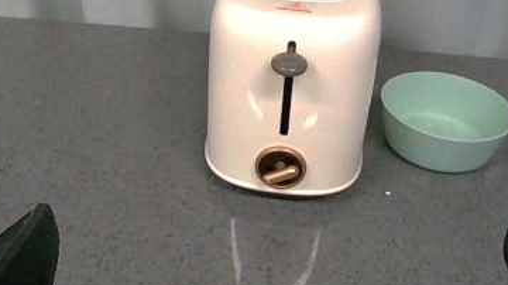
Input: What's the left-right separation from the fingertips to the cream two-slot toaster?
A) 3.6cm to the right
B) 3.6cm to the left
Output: A
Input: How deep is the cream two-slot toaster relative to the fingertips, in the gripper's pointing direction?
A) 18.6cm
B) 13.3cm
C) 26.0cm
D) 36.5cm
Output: C
